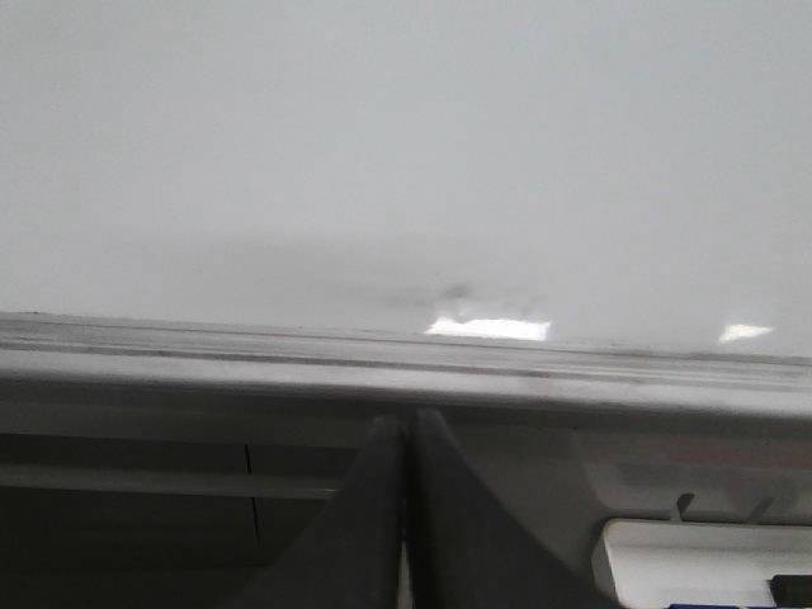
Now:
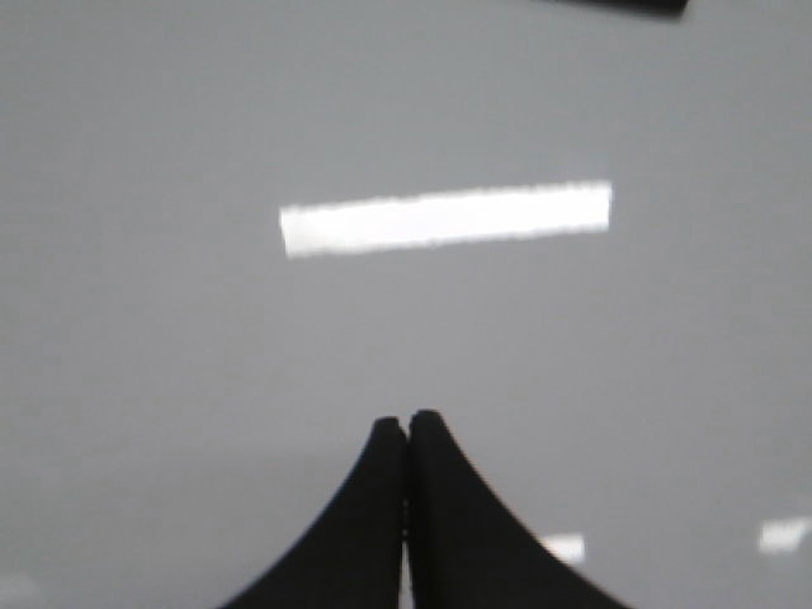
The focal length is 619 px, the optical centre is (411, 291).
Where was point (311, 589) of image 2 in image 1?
on the gripper
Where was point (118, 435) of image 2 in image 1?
out of view
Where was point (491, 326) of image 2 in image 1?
out of view
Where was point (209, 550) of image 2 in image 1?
[122, 61]
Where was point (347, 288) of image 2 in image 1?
out of view
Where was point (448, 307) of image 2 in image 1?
out of view
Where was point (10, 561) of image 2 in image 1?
out of view
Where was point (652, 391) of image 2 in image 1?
out of view
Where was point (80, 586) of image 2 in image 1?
out of view
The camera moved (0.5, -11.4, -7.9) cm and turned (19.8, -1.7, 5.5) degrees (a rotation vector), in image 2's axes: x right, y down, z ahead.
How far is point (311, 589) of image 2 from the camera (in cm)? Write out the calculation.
In image 1: it moves with the camera, so can't triangulate
Depth ≈ 6.4 cm
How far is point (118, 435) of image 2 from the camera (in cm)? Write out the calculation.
In image 1: out of view, so can't triangulate
Depth ≈ 30.6 cm
